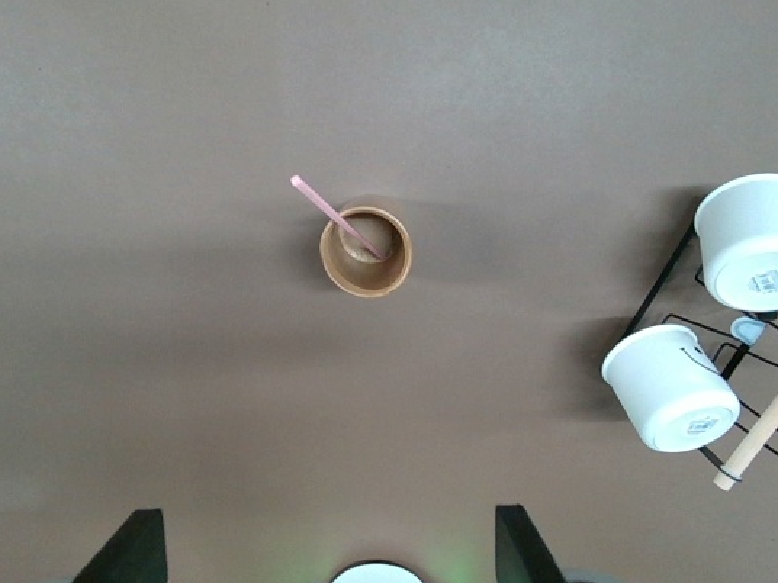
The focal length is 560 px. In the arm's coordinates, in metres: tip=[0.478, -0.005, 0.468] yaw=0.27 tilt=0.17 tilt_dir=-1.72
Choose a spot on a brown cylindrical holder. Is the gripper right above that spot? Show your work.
Brown cylindrical holder: at (363, 276)
Where the gripper would land: (383, 254)
Offset right in the image ≈ -0.020 m
Offset up in the image ≈ -0.019 m
Image right, in the arm's axes = (cos(yaw), sin(yaw)) = (cos(0.27), sin(0.27)) = (0.964, 0.267)
Image up, in the arm's axes = (-sin(yaw), cos(yaw)) = (-0.267, 0.964)
Move = offset right × image right + offset up × image up = -0.020 × (0.964, 0.267) + (-0.019) × (-0.267, 0.964) = (-0.014, -0.024) m
Goal = tip + move = (0.478, -0.005) + (-0.014, -0.024) = (0.464, -0.029) m
Distance to move = √((-0.014)² + (-0.024)²) = 0.028 m
Lined up (within 0.02 m)? 0.028 ≥ 0.02, so no
